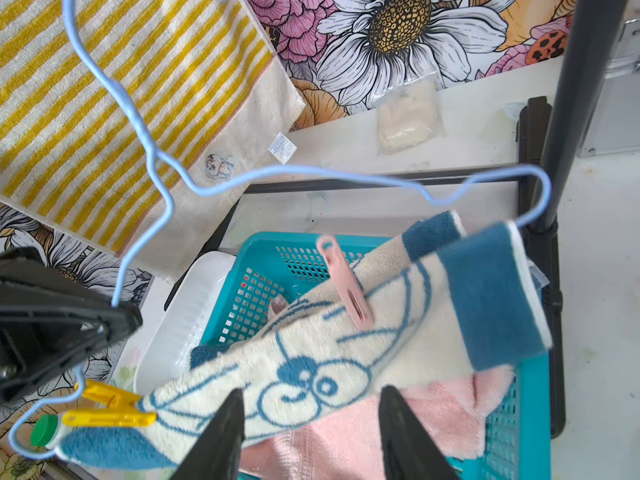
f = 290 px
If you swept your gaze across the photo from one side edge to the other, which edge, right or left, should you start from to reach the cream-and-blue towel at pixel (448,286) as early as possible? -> Right
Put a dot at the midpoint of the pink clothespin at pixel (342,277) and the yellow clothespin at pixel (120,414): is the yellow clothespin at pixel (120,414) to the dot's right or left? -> Left
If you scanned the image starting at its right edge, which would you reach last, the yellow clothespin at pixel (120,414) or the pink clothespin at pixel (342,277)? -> The yellow clothespin
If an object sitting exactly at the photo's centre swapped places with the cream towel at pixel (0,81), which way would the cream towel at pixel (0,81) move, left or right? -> Right
